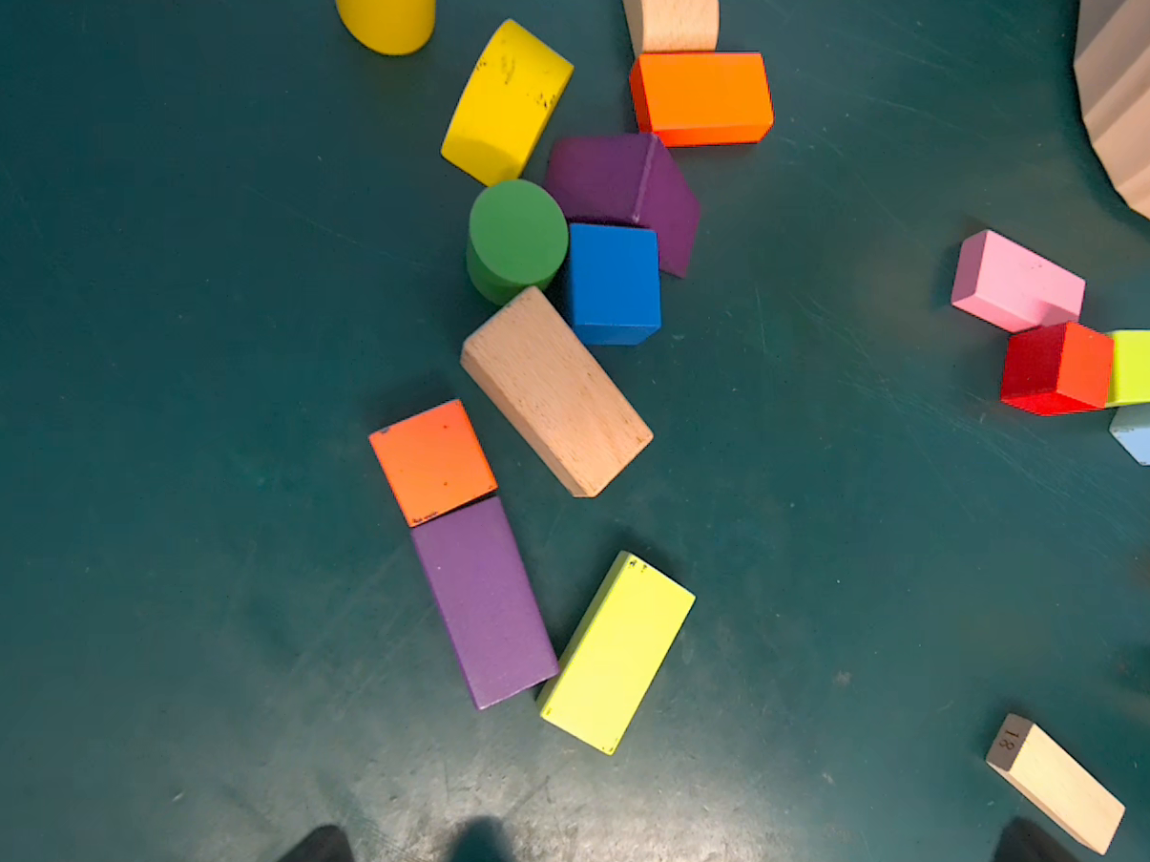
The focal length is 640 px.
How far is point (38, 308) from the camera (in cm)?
18.2
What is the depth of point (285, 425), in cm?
20.2
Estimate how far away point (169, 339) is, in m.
0.192
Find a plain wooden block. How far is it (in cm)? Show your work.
Position in the image: (528, 362)
Edge pixels: (492, 317), (621, 468)
Size in the image = √((621 − 492)² + (468 − 317)²) = 199 px
Physical size ≈ 5.9 cm
Distance from the camera = focal length × physical size / size in the image = 640 × 5.9 / 199 = 19.0 cm
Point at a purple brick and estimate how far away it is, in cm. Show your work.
Position in the image: (465, 540)
Edge pixels: (453, 512), (520, 691)
Size in the image = √((520 − 453)² + (691 − 512)²) = 191 px
Physical size ≈ 5.9 cm
Distance from the camera = focal length × physical size / size in the image = 640 × 5.9 / 191 = 19.8 cm
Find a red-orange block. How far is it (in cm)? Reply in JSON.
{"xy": [1056, 369], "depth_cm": 26.7}
